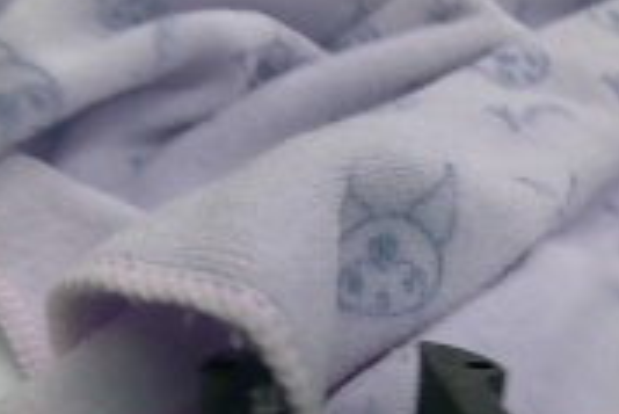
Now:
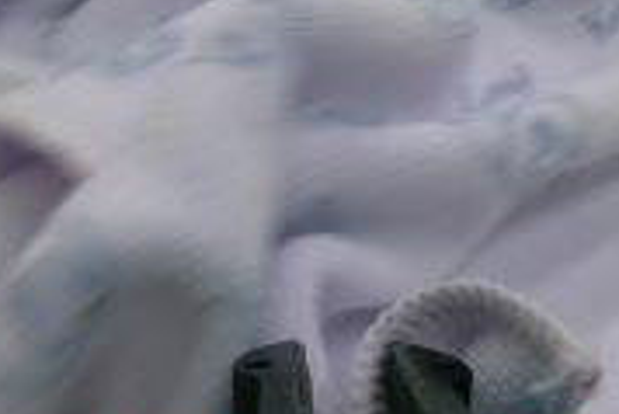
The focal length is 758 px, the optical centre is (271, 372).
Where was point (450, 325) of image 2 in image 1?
out of view
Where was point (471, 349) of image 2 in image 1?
out of view
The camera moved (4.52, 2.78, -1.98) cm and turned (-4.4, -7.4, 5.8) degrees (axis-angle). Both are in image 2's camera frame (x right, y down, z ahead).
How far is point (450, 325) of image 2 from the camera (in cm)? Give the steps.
In image 1: out of view, so can't triangulate
Depth by eye ≈ 11.4 cm
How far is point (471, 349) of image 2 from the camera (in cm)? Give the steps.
In image 1: out of view, so can't triangulate
Depth by eye ≈ 11.7 cm
